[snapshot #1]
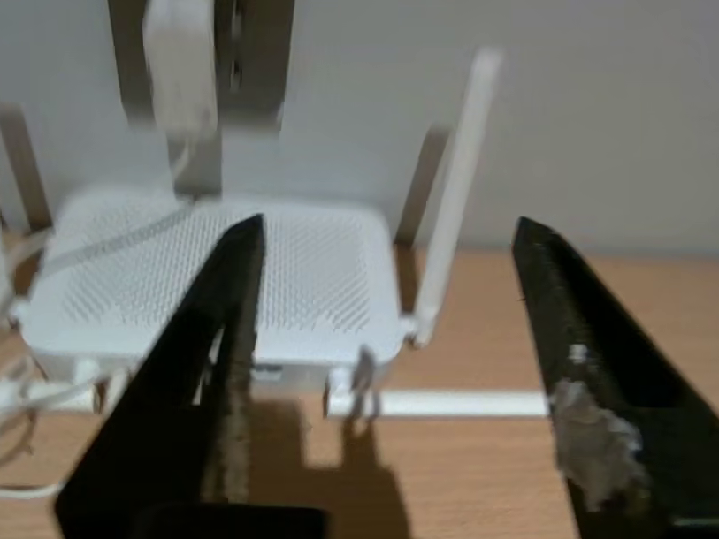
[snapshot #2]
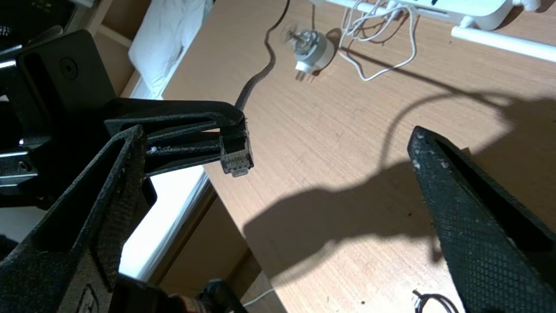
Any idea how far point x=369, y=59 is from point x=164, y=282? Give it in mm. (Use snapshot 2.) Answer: 1342 mm
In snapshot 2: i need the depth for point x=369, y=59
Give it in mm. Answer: 576 mm
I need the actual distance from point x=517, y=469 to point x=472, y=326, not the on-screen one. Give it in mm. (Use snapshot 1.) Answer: 107 mm
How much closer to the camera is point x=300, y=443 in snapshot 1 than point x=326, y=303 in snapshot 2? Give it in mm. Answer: 155 mm
